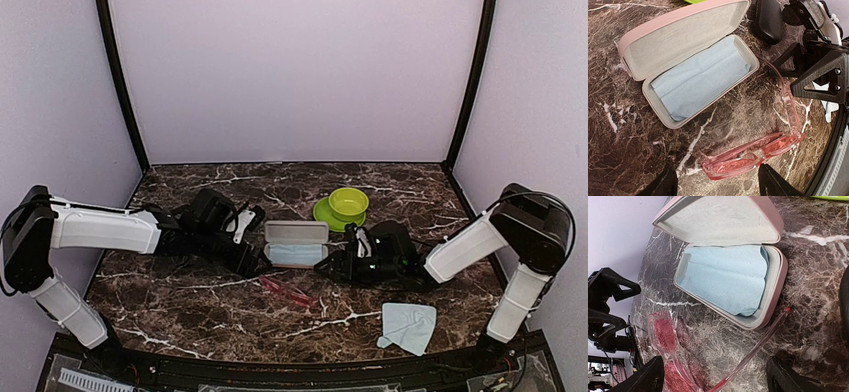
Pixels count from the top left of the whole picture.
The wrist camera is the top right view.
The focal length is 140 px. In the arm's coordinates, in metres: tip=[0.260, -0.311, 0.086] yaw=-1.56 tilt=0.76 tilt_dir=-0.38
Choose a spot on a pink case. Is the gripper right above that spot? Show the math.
Pink case: at (645, 88)
Where the gripper would land: (697, 158)
Gap right in the image ≈ -0.065 m
Gap up in the image ≈ 0.080 m
Image right, in the arm's axes = (cos(yaw), sin(yaw)) = (cos(-1.56), sin(-1.56)) = (0.011, -1.000)
Image up, in the arm's axes = (-sin(yaw), cos(yaw)) = (1.000, 0.011)
Move = gap right · image right + gap up · image up = -0.065 · (0.011, -1.000) + 0.080 · (1.000, 0.011) = (0.079, 0.066) m
Target = tip + move = (0.260, -0.311) + (0.079, 0.066) = (0.339, -0.245) m
Length of the move = √(0.079² + 0.066²) = 0.103 m
Lined up (within 0.02 m)? 0.103 ≥ 0.02, so no
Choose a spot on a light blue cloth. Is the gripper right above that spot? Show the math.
Light blue cloth: at (698, 77)
Where the gripper would land: (697, 158)
Gap right in the image ≈ -0.002 m
Gap up in the image ≈ 0.102 m
Image right, in the arm's axes = (cos(yaw), sin(yaw)) = (cos(-1.56), sin(-1.56)) = (0.011, -1.000)
Image up, in the arm's axes = (-sin(yaw), cos(yaw)) = (1.000, 0.011)
Move = gap right · image right + gap up · image up = -0.002 · (0.011, -1.000) + 0.102 · (1.000, 0.011) = (0.102, 0.003) m
Target = tip + move = (0.260, -0.311) + (0.102, 0.003) = (0.362, -0.308) m
Length of the move = √(0.102² + 0.003²) = 0.102 m
Lined up (within 0.02 m)? 0.102 ≥ 0.02, so no
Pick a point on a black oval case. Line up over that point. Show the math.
Black oval case: at (767, 20)
Where the gripper would land: (697, 158)
Gap right in the image ≈ 0.114 m
Gap up in the image ≈ 0.223 m
Image right, in the arm's axes = (cos(yaw), sin(yaw)) = (cos(-1.56), sin(-1.56)) = (0.011, -1.000)
Image up, in the arm's axes = (-sin(yaw), cos(yaw)) = (1.000, 0.011)
Move = gap right · image right + gap up · image up = 0.114 · (0.011, -1.000) + 0.223 · (1.000, 0.011) = (0.224, -0.112) m
Target = tip + move = (0.260, -0.311) + (0.224, -0.112) = (0.484, -0.423) m
Length of the move = √(0.224² + (-0.112)²) = 0.250 m
Lined up already (within 0.02 m)? 0.250 ≥ 0.02, so no
